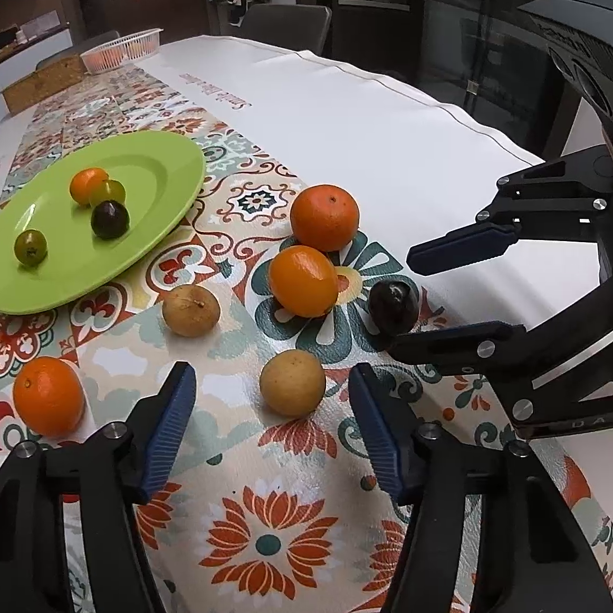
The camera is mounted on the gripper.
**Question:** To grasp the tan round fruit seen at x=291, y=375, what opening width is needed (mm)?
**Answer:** 27 millimetres.

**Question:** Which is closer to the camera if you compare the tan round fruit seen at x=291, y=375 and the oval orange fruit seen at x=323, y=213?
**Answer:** The tan round fruit.

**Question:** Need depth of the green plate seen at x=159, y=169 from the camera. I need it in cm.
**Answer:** 25.4 centimetres.

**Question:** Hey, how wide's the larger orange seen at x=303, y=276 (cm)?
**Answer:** 3.3 centimetres.

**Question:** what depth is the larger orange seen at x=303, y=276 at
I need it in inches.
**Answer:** 6.0 inches.

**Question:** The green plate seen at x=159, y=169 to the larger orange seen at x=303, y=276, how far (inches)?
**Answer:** 7.0 inches.

